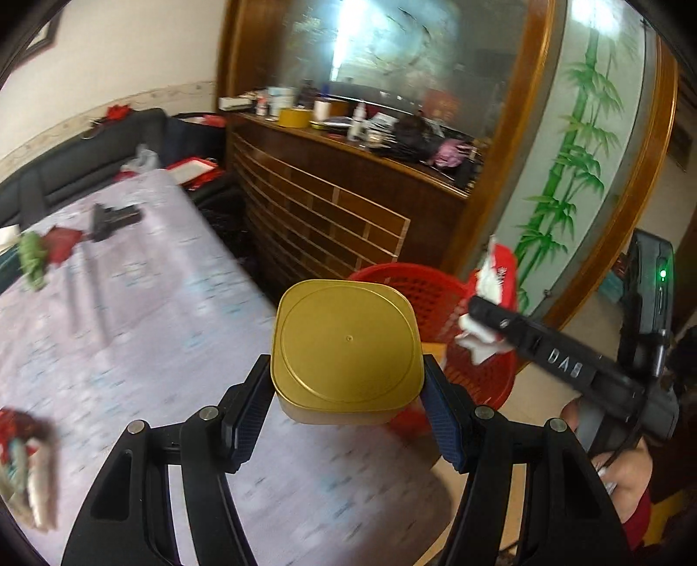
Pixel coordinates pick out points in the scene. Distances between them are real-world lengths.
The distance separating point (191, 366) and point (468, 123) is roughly 27.5 in.
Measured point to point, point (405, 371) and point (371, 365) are 0.6 in apart.
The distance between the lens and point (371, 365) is 4.1 in.
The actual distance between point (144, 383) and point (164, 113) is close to 61.4 in.
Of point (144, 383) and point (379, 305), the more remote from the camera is point (144, 383).
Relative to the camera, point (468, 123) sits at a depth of 19.6 in.
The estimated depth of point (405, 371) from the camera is 4.1 in.
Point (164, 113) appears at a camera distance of 38.5 in.
